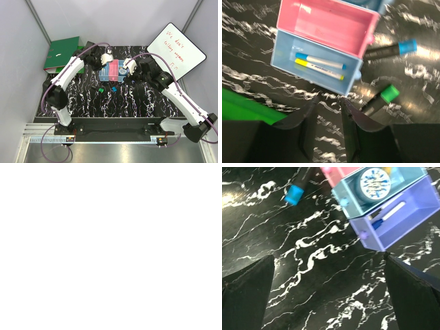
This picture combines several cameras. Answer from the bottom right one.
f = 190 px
hand lateral shift for the grey tape roll @ (375, 183): 3.4 inches right
the grey tape roll @ (375, 183) approach depth from the fingertips: 8.7 inches
the blue-capped marker @ (387, 215) horizontal side vs hand: Right
TCP advance needed to reach the blue-capped marker @ (387, 215): 8.8 inches
